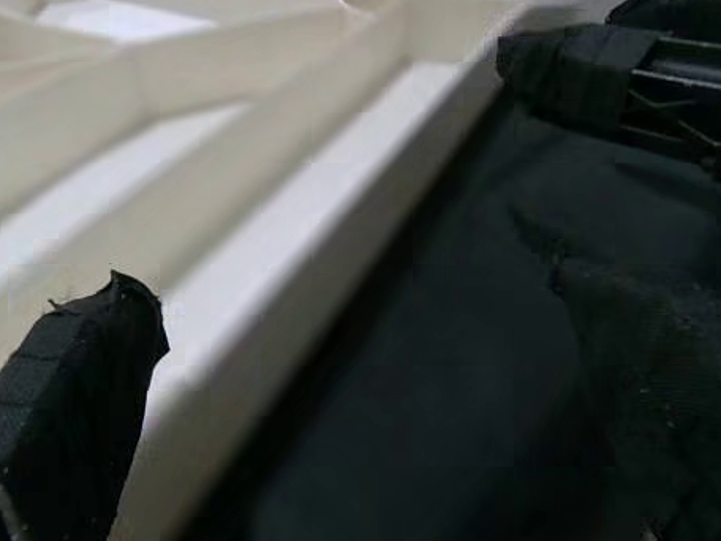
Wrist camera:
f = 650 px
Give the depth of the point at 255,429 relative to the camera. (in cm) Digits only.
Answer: 16.4
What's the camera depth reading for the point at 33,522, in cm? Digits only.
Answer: 6.2
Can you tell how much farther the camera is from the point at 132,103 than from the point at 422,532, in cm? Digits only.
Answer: 9.3
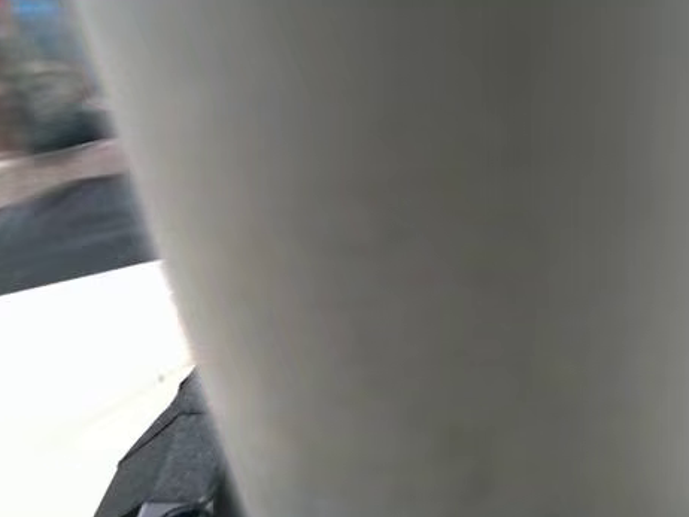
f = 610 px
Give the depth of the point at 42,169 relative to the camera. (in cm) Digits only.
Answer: 106.7
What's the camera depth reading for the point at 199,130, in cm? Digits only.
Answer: 4.7
